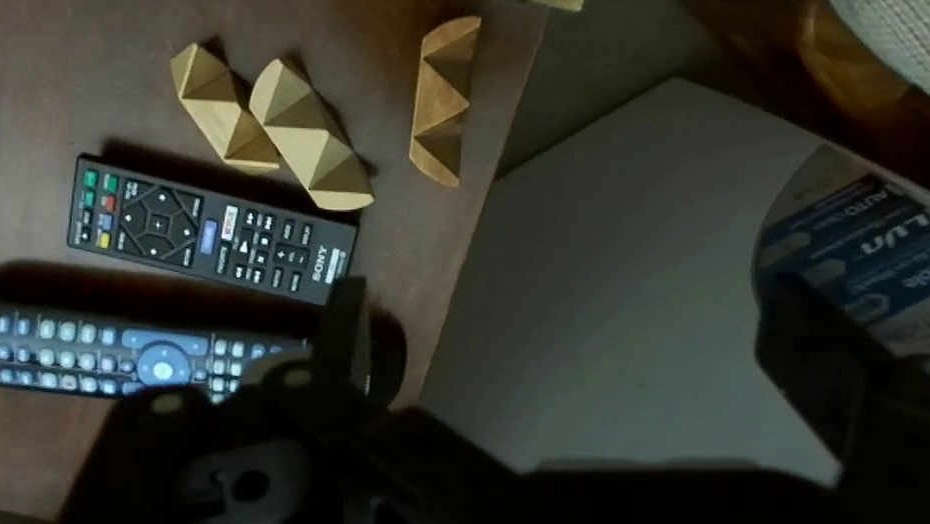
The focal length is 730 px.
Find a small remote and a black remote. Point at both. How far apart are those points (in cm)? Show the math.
Small remote: at (37, 346), depth ≈ 35.1 cm
Black remote: at (161, 223), depth ≈ 33.8 cm
Gap across the image ≈ 8.7 cm
Depth gap = 35.1 - 33.8 = 1.3 cm
Total distance = √(gap across the image² + depth gap²) = √(8.7² + 1.3²) = 8.8 cm
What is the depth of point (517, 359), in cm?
54.5
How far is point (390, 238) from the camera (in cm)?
36.6
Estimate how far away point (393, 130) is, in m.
0.347
